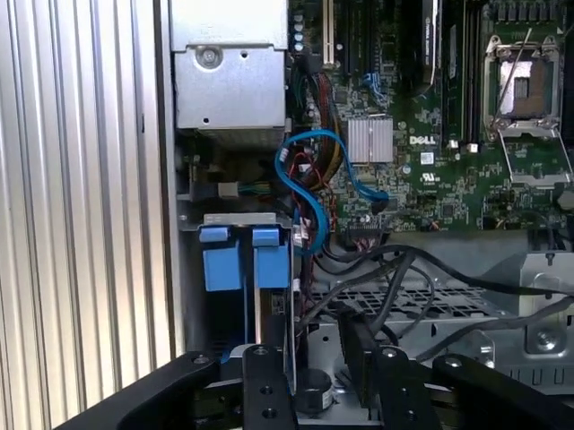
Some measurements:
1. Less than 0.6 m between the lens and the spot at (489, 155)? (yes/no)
Yes.
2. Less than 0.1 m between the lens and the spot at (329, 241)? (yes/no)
No.
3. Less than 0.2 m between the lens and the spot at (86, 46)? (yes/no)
No.
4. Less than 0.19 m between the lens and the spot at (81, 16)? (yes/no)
No.
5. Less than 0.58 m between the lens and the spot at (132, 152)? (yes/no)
Yes.
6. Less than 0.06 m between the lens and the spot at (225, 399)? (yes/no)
No.
